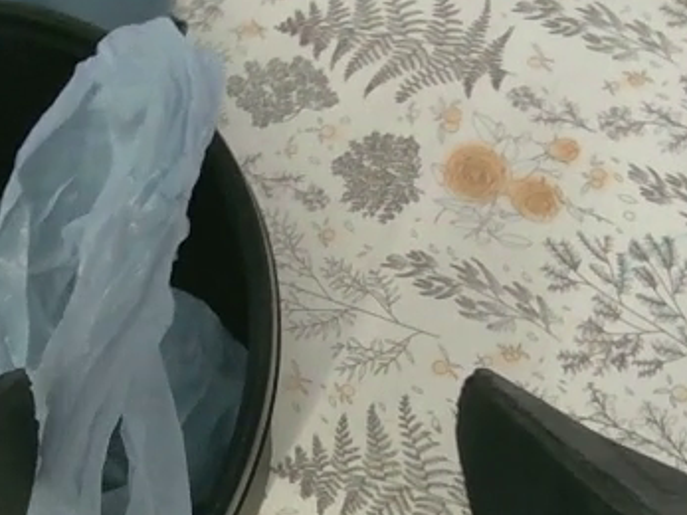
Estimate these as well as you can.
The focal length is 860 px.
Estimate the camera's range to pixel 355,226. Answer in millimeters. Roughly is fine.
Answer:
543 millimetres
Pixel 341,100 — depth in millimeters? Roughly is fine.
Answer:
574 millimetres
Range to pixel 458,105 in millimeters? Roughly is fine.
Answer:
571 millimetres
